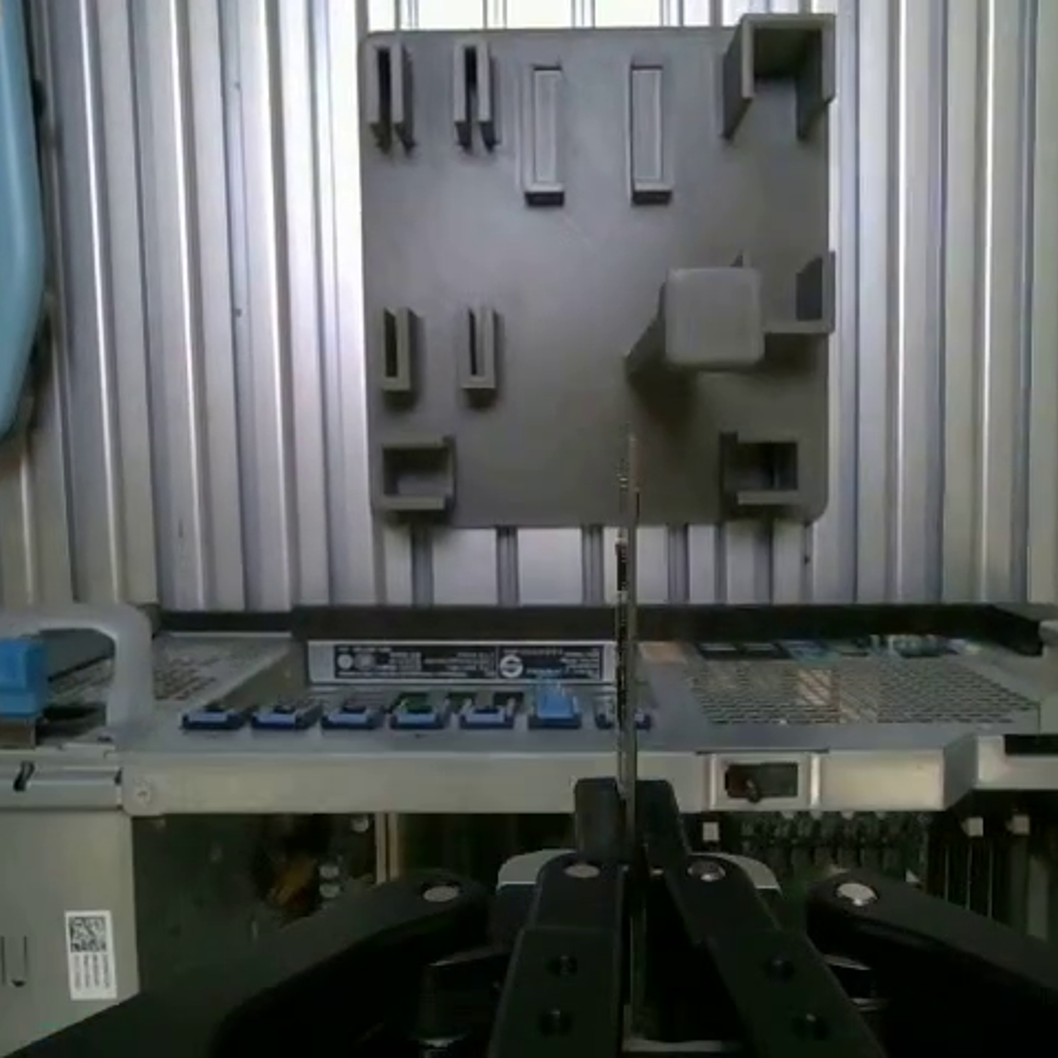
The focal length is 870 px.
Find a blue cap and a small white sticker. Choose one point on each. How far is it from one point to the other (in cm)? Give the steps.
Blue cap: at (18, 677), depth ≈ 23.7 cm
Small white sticker: at (87, 926), depth ≈ 24.0 cm
Gap across the image ≈ 7.2 cm
Depth gap = 24.0 − 23.7 = 0.3 cm
Total distance = √(gap across the image² + depth gap²) = √(7.2² + 0.3²) = 7.2 cm
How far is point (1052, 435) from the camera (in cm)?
39.8
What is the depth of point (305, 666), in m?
0.382
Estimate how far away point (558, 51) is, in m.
0.375
